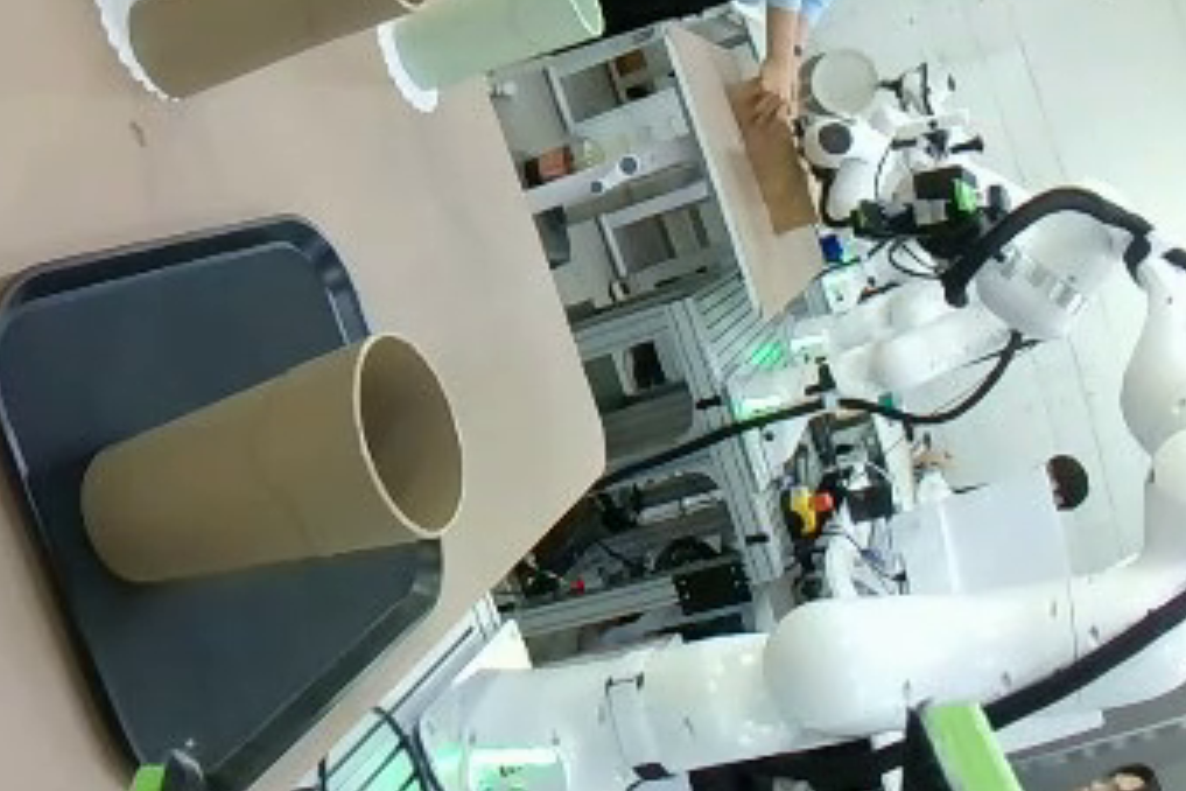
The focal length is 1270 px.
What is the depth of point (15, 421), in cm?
53.3
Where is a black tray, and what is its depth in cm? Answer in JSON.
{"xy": [127, 337], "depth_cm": 61.9}
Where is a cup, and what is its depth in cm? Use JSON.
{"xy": [327, 460], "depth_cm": 48.8}
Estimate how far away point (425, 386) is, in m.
0.55
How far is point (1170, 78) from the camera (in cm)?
494.2
